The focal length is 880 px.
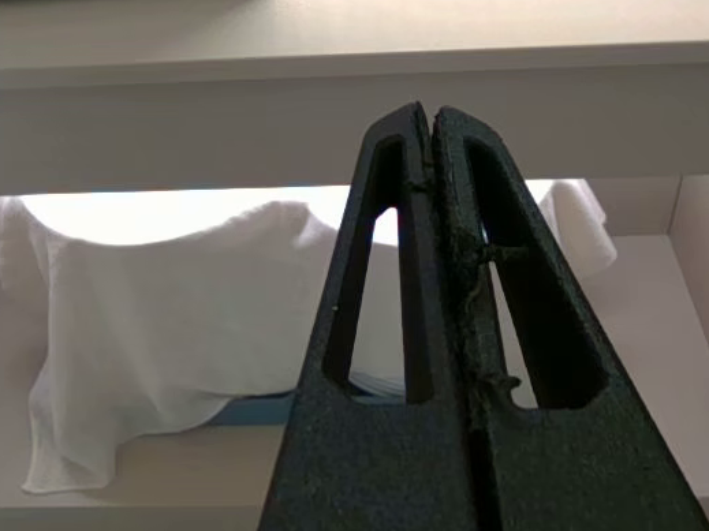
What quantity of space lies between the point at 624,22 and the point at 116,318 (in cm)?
50.9

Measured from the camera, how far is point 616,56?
482mm

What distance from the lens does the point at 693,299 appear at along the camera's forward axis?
0.98m

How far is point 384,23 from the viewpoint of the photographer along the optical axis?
1.651 ft

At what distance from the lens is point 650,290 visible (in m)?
1.00

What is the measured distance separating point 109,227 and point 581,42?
1.475 ft

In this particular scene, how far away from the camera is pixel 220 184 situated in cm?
55.6

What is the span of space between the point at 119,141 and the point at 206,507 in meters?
0.44

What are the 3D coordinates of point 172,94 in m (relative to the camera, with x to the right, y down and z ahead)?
(-0.104, -0.098, 0.503)

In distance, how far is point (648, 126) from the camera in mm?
520

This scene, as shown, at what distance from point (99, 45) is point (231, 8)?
81 mm

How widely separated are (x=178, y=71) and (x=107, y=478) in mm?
508

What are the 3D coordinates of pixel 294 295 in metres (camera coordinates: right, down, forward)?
(-0.053, 0.024, 0.779)

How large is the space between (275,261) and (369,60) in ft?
1.02

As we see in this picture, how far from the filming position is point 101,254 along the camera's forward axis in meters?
0.76

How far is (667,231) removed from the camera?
1.05m

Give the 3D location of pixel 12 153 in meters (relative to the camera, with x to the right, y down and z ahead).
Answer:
(-0.208, -0.069, 0.538)

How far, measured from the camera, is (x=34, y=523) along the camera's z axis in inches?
34.85
